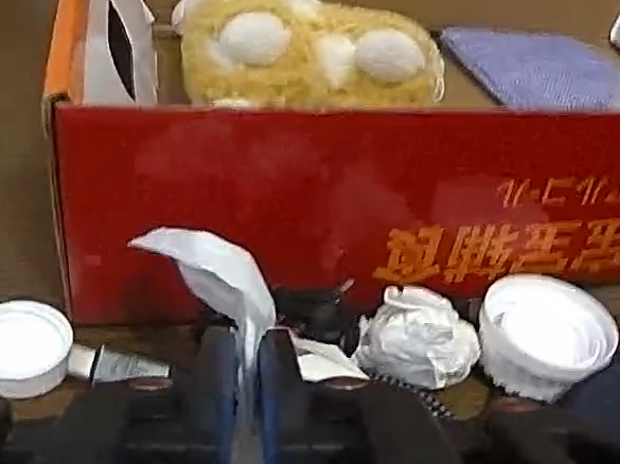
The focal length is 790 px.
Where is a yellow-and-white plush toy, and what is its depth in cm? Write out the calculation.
Position in the image: (262, 41)
Endpoints: (179, 35), (428, 35)
Size in pixels = 428 - 179 = 249 px
Physical size ≈ 9.6 cm
Distance = focal length * physical size / size in pixels = 790 * 9.6 / 249 = 30.5 cm
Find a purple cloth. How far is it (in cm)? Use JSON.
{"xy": [520, 70], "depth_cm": 38.5}
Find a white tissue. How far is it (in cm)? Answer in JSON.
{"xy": [414, 338], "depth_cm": 19.1}
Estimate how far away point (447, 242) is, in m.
0.218
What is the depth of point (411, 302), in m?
0.200
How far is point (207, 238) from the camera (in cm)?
16.7
